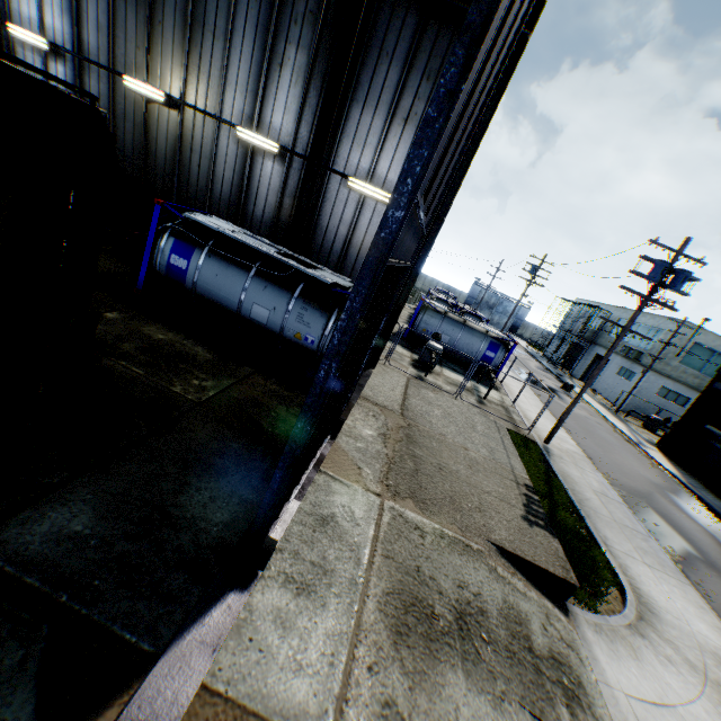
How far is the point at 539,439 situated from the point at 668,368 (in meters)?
27.0

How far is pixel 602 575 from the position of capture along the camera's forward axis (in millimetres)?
9117

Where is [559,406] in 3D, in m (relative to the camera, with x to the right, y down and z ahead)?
(14.96, 3.43, 27.12)

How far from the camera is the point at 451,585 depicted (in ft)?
20.0

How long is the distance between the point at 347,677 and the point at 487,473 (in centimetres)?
730

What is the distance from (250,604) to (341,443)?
4.41 metres

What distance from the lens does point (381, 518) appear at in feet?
22.5

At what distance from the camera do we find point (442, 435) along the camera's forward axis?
11531mm

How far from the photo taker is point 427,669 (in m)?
4.65

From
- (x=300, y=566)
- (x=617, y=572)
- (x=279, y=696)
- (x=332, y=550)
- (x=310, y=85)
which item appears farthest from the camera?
(x=310, y=85)

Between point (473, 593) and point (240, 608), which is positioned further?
point (473, 593)

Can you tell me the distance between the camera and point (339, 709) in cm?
388

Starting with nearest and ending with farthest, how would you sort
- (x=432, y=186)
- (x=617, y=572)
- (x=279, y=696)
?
(x=279, y=696) < (x=432, y=186) < (x=617, y=572)

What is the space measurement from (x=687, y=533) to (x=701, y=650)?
8.70 m

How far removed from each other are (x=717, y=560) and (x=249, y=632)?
17.7 metres

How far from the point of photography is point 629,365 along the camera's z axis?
3781 cm

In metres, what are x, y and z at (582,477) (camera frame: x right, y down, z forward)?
(9.20, 4.82, 14.90)

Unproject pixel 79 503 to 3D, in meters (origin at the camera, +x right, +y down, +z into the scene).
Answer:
(-3.69, 1.87, 4.73)

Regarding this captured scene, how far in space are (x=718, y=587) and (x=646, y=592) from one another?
487cm

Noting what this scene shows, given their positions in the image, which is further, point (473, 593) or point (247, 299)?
point (247, 299)

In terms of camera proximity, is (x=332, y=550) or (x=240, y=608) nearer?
(x=240, y=608)

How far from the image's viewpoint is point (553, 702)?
5.17 meters

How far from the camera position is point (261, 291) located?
10.9m
